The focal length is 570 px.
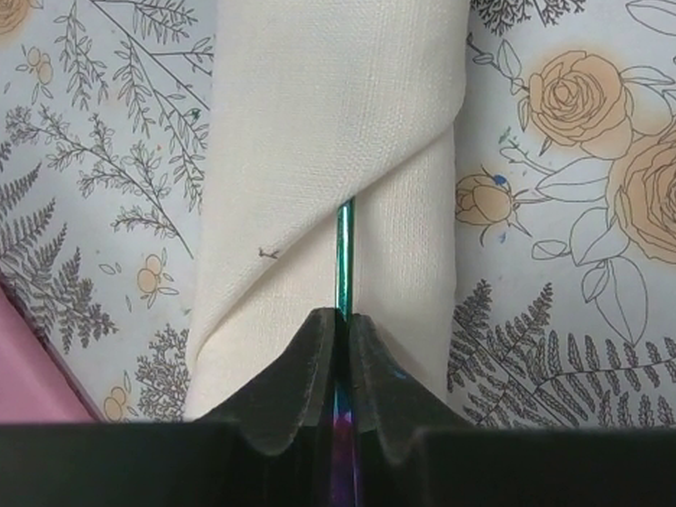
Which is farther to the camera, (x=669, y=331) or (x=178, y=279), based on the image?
(x=178, y=279)

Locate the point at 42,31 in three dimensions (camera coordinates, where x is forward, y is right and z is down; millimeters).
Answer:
(249, -129, -97)

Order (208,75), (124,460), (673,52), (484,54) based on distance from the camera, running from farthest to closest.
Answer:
(208,75) > (484,54) > (673,52) > (124,460)

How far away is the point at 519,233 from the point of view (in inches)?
6.71

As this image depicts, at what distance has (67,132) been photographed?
24.5cm

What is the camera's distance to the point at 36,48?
0.822ft

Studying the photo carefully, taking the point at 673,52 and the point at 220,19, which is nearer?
the point at 673,52

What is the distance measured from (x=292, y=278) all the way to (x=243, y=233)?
0.020 meters

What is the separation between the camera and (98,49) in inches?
9.28

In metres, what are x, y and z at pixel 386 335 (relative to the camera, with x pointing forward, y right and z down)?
(0.161, 0.014, 0.023)

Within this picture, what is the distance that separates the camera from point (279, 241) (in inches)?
6.30

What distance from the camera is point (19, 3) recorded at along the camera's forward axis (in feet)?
0.834

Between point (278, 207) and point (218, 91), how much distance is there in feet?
0.149

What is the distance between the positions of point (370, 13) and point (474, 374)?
111mm

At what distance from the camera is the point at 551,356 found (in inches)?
6.62

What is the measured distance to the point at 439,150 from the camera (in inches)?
6.03

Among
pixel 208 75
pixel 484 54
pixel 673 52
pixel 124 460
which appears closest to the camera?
pixel 124 460

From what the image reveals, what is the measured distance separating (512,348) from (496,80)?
0.270 ft

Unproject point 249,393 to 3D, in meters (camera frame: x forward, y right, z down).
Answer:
(0.090, -0.014, 0.022)

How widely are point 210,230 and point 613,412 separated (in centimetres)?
13.2

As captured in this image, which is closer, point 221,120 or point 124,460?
point 124,460

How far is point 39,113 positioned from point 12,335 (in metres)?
0.099

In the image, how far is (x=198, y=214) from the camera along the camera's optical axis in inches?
8.61
